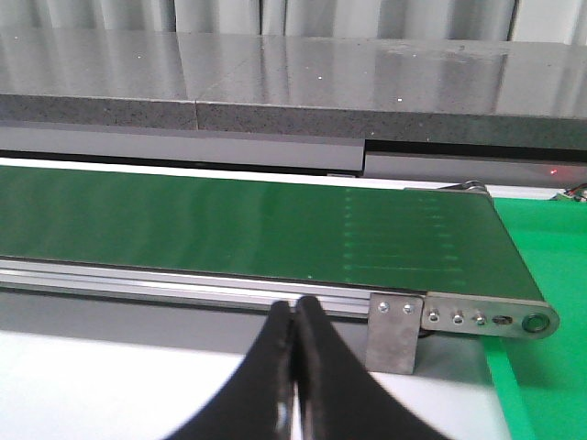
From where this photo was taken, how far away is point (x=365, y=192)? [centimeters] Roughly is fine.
42
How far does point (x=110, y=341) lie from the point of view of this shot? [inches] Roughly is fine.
14
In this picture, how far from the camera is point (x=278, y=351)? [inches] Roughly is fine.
3
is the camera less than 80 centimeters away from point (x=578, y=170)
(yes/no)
Yes
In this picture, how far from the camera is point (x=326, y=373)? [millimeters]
78
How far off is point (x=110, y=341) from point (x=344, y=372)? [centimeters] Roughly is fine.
32
